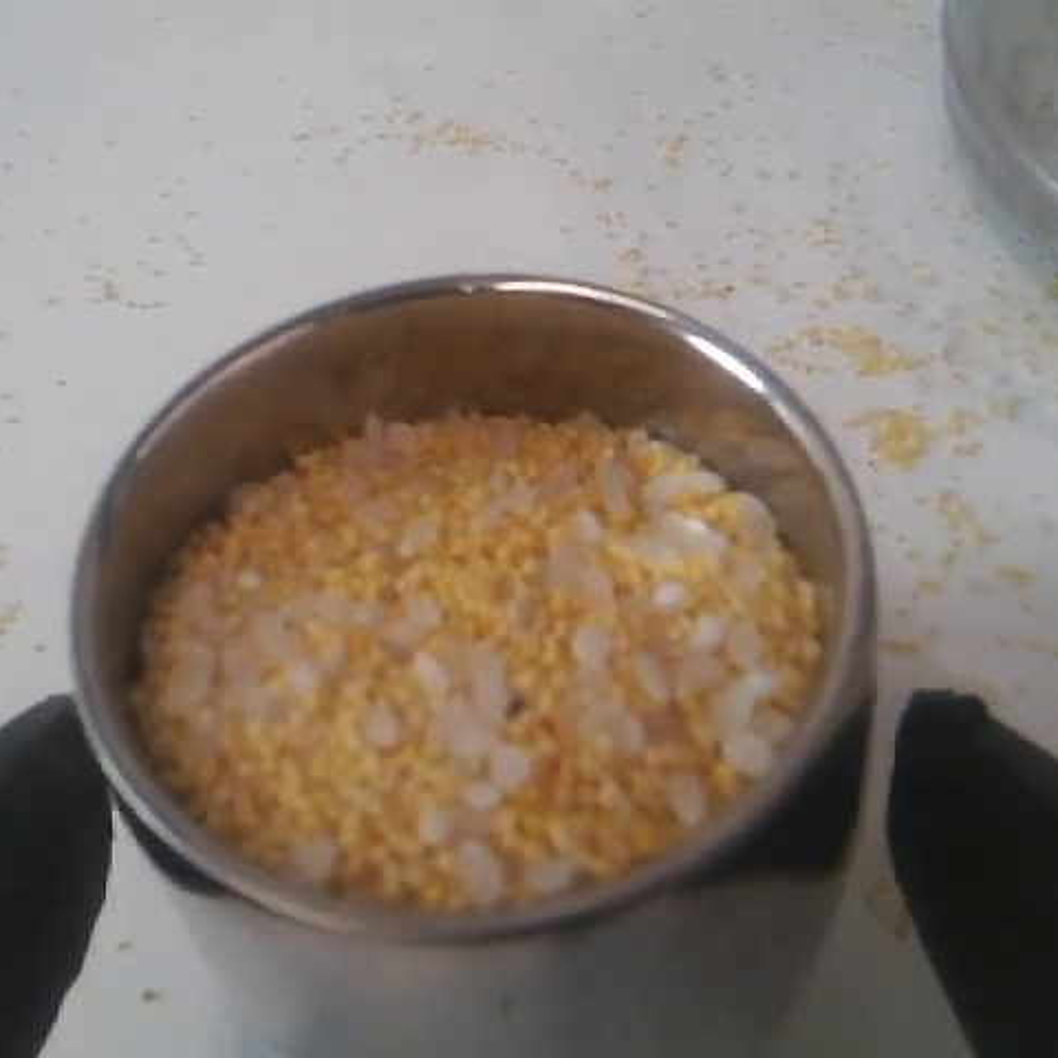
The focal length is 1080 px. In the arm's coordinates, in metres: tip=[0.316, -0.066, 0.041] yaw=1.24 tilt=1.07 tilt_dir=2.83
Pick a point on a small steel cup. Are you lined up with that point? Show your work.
Small steel cup: at (448, 970)
Where the gripper would land, going straight down: (501, 770)
Offset right in the picture ≈ -0.004 m
Offset up in the picture ≈ -0.030 m
Picture right, in the arm's axes = (cos(yaw), sin(yaw)) = (cos(1.24), sin(1.24)) = (0.325, 0.946)
Picture up, in the arm's axes = (-sin(yaw), cos(yaw)) = (-0.946, 0.325)
Move = offset right × picture right + offset up × picture up = -0.004 × (0.325, 0.946) + (-0.030) × (-0.946, 0.325) = (0.027, -0.014) m
Target = tip + move = (0.316, -0.066) + (0.027, -0.014) = (0.343, -0.080) m
Distance to move = √(0.027² + (-0.014)²) = 0.030 m
Lined up (within 0.02 m)? 0.030 ≥ 0.02, so no
